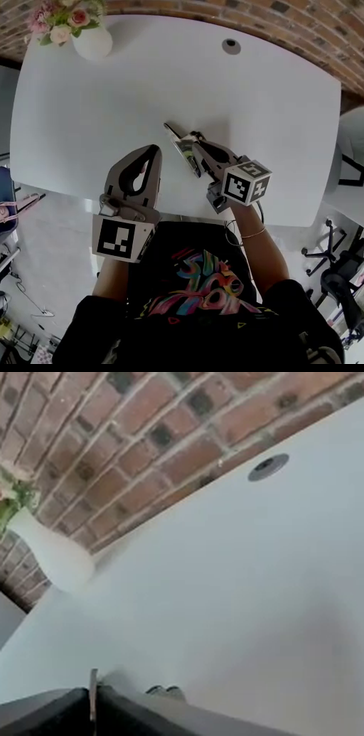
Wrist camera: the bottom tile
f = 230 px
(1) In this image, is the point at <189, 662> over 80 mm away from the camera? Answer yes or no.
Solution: Yes.
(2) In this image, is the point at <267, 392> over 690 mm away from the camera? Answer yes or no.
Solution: No.
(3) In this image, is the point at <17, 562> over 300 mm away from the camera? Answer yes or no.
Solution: Yes.
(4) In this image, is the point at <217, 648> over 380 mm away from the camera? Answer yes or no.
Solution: No.
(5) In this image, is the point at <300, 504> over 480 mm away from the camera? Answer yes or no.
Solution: No.
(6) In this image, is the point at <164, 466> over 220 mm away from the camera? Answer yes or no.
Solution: Yes.
